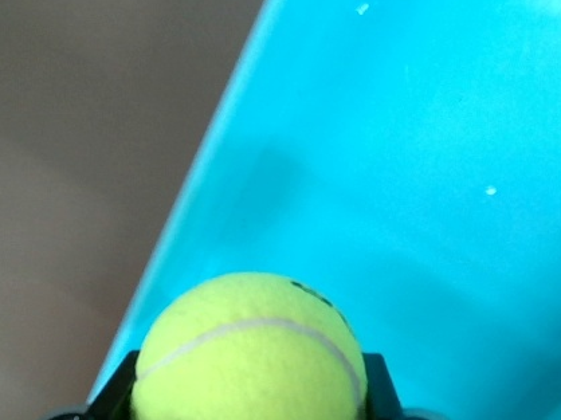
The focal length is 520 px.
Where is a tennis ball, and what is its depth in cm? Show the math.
Position in the image: (250, 393)
Opposite edges: (133, 391), (365, 391)
Size in pixels = 365 - 133 = 232 px
Actual size ~ 5.8 cm
Depth = focal length * actual size / size in pixels = 520 * 5.8 / 232 = 13.0 cm
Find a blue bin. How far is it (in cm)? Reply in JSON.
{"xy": [465, 133], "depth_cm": 25.5}
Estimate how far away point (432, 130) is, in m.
0.26
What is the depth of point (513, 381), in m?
0.30
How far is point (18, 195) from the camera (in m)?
0.30
